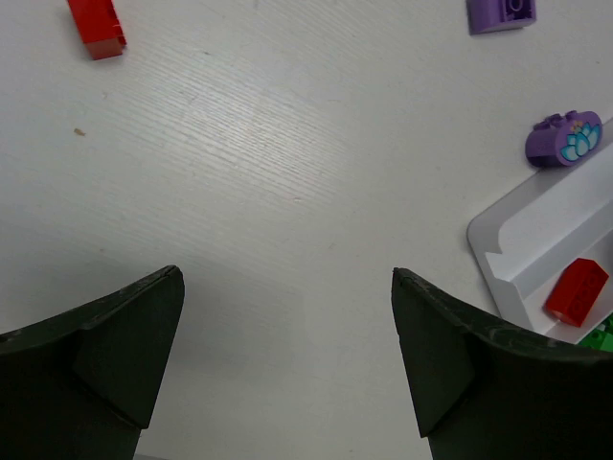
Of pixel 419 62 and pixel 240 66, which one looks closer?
pixel 240 66

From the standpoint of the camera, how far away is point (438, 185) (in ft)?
1.110

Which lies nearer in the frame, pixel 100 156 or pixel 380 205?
pixel 100 156

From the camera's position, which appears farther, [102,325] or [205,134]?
[205,134]

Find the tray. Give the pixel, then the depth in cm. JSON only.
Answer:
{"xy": [536, 225], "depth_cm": 37.8}

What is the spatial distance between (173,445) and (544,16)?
1.644 ft

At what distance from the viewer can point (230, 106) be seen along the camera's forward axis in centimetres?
27.3

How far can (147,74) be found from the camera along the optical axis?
9.99 inches

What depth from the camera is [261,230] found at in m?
0.291

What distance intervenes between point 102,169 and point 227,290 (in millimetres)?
123

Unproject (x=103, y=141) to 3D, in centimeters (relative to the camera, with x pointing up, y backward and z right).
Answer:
(6.2, -25.0, -13.1)

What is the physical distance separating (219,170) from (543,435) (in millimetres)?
250

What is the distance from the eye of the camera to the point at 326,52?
11.46 inches

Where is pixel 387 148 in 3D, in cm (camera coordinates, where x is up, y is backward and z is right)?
(7.2, -31.7, 7.4)

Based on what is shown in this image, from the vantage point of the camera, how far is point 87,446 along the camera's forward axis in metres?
0.085

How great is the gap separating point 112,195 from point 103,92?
68mm

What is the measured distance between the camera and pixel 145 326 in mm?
114

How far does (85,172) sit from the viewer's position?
0.249 metres
